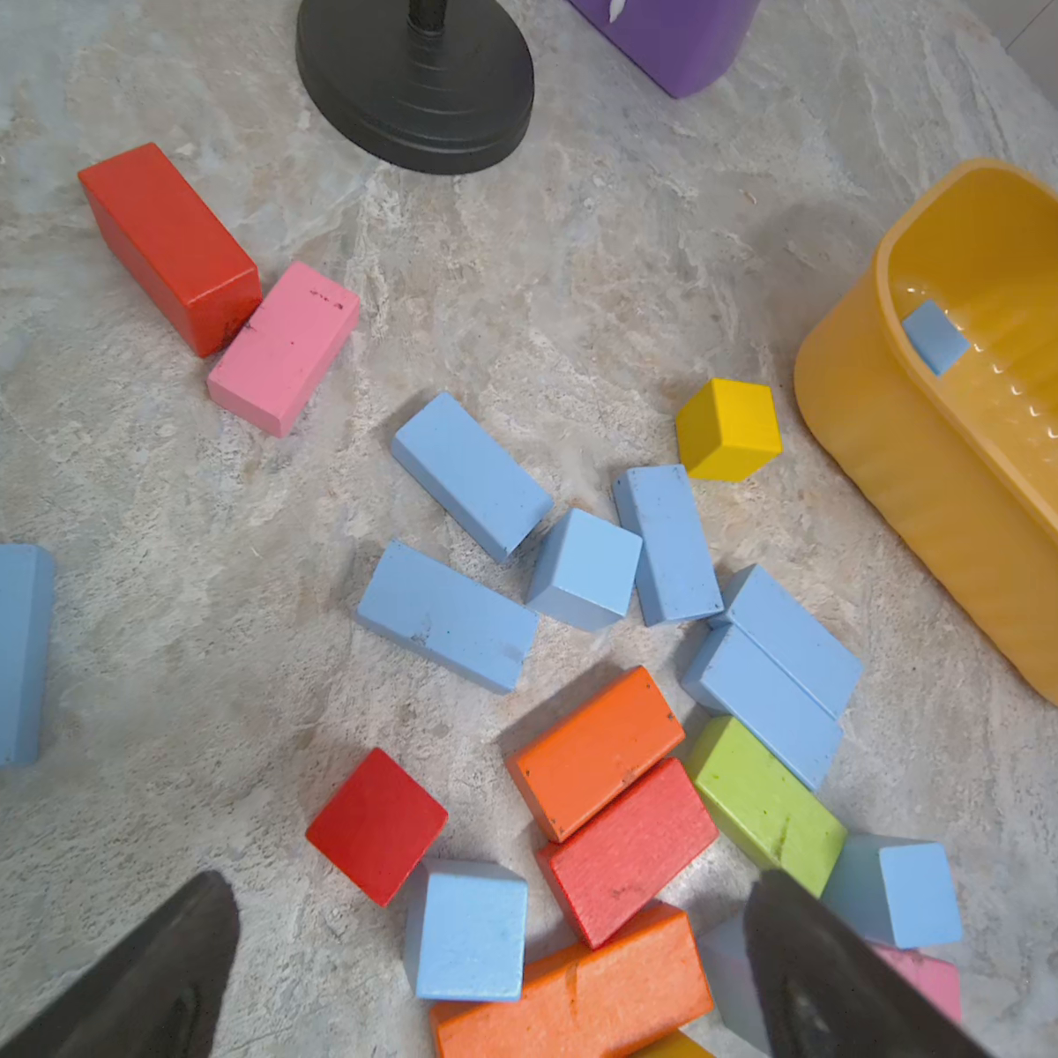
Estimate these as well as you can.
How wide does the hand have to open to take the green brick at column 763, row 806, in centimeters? 3.1 centimetres.
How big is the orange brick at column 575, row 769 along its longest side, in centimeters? 5.9 centimetres.
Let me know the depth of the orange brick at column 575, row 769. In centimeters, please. 19.6 centimetres.
